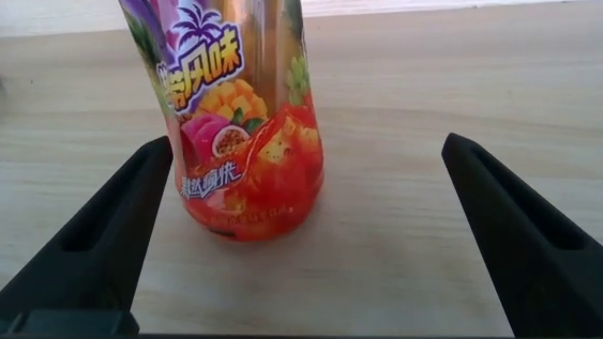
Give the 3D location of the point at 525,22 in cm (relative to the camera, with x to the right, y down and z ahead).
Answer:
(17.9, -11.8, 28.5)

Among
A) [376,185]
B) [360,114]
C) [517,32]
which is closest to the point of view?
[376,185]

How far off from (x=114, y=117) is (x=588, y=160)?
0.260 m

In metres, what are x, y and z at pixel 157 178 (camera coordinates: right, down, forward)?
(-0.044, 0.003, 0.106)

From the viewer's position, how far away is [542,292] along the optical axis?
0.249ft

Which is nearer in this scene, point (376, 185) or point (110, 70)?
point (376, 185)

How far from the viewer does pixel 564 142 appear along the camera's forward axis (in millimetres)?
172

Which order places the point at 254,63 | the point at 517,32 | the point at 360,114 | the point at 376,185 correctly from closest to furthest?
1. the point at 254,63
2. the point at 376,185
3. the point at 360,114
4. the point at 517,32

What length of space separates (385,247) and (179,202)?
0.093 meters

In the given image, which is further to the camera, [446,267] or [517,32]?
[517,32]

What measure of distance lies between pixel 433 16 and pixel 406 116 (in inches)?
6.53

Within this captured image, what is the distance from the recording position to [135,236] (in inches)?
3.41

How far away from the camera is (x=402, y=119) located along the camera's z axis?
0.197 metres

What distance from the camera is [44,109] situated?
0.790 feet

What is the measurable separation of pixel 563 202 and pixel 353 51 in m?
0.173

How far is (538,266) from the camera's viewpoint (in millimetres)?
77

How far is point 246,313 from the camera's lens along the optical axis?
0.118 meters

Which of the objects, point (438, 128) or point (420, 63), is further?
point (420, 63)

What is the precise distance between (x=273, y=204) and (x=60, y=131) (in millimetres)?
172

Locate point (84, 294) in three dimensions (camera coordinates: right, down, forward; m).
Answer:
(-0.040, 0.023, 0.063)

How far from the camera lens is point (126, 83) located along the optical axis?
259 mm

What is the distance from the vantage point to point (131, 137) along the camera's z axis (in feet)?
0.671

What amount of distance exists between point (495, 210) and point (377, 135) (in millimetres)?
99
